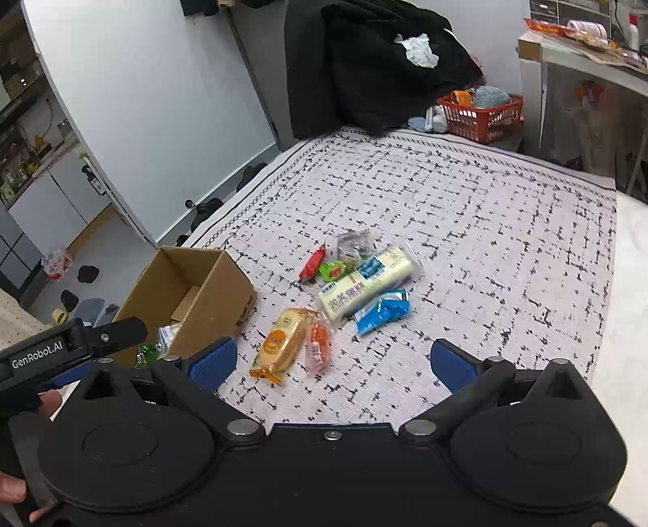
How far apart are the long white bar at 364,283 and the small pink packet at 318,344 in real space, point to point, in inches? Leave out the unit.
3.3
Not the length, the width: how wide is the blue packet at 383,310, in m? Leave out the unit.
0.027
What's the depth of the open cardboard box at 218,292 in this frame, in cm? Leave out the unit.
32.8
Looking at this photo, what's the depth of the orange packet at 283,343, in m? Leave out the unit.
0.314
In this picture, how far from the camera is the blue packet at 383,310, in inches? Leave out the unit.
12.2
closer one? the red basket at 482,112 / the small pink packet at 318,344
small pink packet
